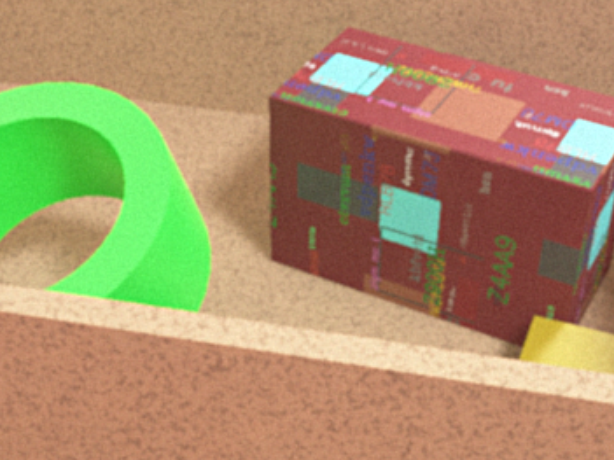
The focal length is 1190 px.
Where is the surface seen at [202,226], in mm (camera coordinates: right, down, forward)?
(-38, -1, 430)

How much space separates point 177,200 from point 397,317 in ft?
0.376

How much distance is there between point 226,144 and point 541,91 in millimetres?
173

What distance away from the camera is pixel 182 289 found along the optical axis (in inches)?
16.02

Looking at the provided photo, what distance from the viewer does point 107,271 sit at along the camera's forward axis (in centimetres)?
37.9

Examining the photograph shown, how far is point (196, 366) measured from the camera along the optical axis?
0.288m

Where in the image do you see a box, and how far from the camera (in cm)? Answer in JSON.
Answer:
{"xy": [448, 182], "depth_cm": 42.9}

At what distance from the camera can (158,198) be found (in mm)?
391

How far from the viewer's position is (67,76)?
60.2 cm

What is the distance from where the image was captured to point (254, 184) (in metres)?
0.543

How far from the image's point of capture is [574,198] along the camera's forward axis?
407mm

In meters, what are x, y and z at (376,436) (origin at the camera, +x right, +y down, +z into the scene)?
(0.017, 0.051, 0.289)

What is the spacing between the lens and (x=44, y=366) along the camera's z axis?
300 mm
